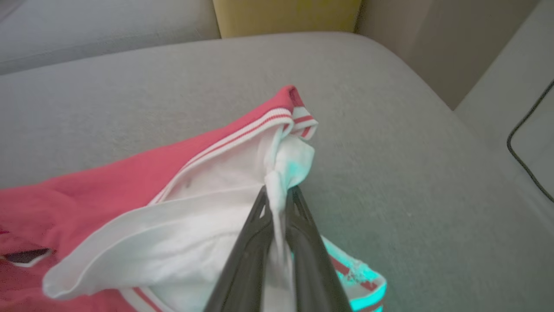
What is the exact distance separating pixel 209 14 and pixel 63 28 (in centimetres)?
31.8

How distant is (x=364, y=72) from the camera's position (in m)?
0.293

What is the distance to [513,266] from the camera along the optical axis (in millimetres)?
150

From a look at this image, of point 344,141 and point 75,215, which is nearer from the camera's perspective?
point 75,215

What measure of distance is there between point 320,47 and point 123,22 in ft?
1.424

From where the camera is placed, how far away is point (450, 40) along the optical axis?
39.1 cm

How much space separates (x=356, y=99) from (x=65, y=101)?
13.58 inches

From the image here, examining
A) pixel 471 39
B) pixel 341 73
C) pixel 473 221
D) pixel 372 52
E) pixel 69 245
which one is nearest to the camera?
pixel 69 245

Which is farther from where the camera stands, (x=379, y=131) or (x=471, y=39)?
(x=471, y=39)

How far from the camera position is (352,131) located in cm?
22.3

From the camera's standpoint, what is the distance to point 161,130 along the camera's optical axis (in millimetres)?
214

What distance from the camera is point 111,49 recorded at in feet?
1.439

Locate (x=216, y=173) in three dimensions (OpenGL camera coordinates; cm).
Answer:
(-3.7, -0.1, -13.0)

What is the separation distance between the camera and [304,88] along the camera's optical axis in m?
0.261

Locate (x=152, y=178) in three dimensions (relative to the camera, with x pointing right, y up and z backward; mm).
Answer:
(-99, -4, -167)

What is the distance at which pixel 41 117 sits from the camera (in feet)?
0.735

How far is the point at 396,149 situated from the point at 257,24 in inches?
15.60
